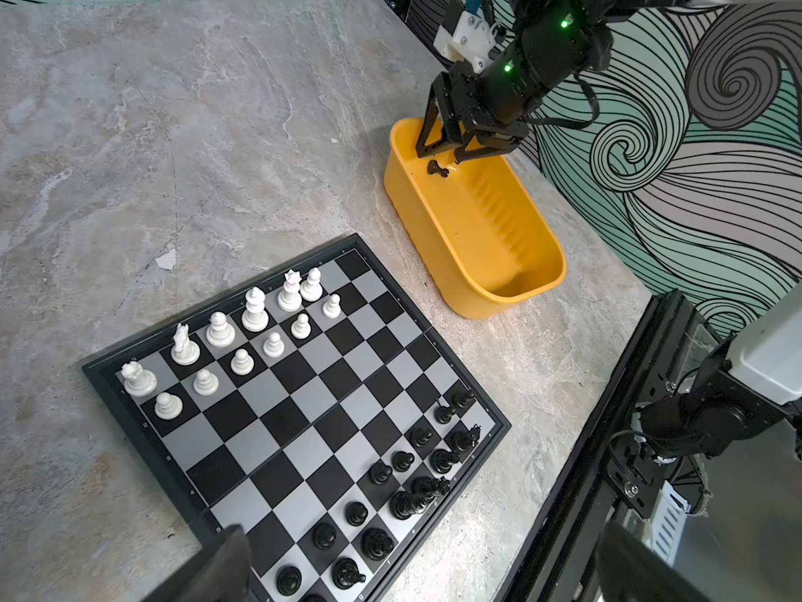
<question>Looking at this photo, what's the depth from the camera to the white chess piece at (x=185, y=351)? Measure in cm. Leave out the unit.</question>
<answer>26.7</answer>
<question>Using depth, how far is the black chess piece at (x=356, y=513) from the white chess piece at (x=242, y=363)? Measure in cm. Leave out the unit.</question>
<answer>13.4</answer>
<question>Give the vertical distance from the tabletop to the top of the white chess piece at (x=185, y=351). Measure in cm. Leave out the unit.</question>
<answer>5.0</answer>
